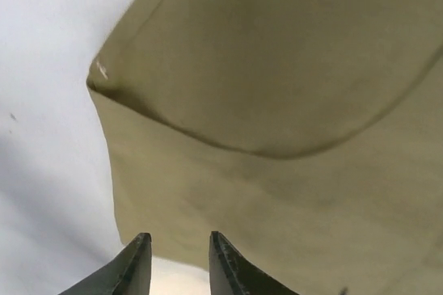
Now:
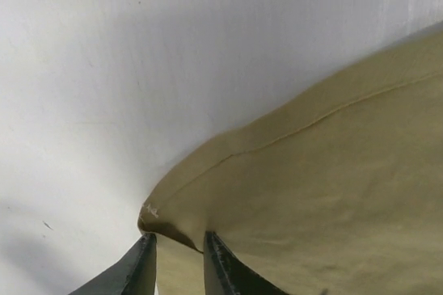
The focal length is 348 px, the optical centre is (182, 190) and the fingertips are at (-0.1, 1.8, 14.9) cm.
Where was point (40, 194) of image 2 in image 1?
[6, 81]
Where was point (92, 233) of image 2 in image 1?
[52, 117]
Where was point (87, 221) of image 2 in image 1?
[48, 103]
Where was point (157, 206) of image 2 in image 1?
[106, 64]
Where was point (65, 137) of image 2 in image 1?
[27, 10]
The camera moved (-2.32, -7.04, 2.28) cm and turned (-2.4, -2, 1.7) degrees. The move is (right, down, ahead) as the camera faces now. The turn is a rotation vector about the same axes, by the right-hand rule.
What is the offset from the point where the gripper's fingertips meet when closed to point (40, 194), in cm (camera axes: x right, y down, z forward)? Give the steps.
In image 1: (6, 81)
Lens distortion: small
Corrected for the turn = (6, 81) rotated by (2.4, 2, -1.7) degrees = (15, 72)
Parallax in y = 72 − 194 = -122 px
Pixels from centre = 72 − 190 = -118 px
Depth = (focal length × move down − pixels from centre × move ahead) ÷ parallax = (348 × (-7.04) − (-118) × 2.28) ÷ (-122) = (-2449.92 − (-269.04)) ÷ (-122) = -2180.88 ÷ (-122) = 17.9 cm
Right of the camera = (x − centre x) × depth ÷ focal length = (40 − 182) × 17.9 ÷ 348 = -7.3 cm
Down from the camera = (y − centre y) × depth ÷ focal length = (194 − 190) × 17.9 ÷ 348 = 0.2 cm
From the fingertips = (right, down, depth) − fingertips = (-7.3, 0.2, 17.9) − (-0.1, 1.8, 14.9) = (-7.2, -1.6, 3.0) cm
Between the fingers? no
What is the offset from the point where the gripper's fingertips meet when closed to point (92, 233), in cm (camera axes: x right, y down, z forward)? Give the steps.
In image 1: (52, 117)
Lens distortion: small
Corrected for the turn = (52, 117) rotated by (2.4, 2, -1.7) degrees = (62, 106)
Parallax in y = 106 − 233 = -127 px
Pixels from centre = 106 − 190 = -84 px
Depth = (focal length × move down − pixels from centre × move ahead) ÷ parallax = (348 × (-7.04) − (-84) × 2.28) ÷ (-127) = (-2449.92 − (-191.52)) ÷ (-127) = -2258.4 ÷ (-127) = 17.8 cm
Right of the camera = (x − centre x) × depth ÷ focal length = (92 − 182) × 17.8 ÷ 348 = -4.6 cm
Down from the camera = (y − centre y) × depth ÷ focal length = (233 − 190) × 17.8 ÷ 348 = 2.2 cm
From the fingertips = (right, down, depth) − fingertips = (-4.6, 2.2, 17.8) − (-0.1, 1.8, 14.9) = (-4.5, 0.4, 2.9) cm
Between the fingers? no
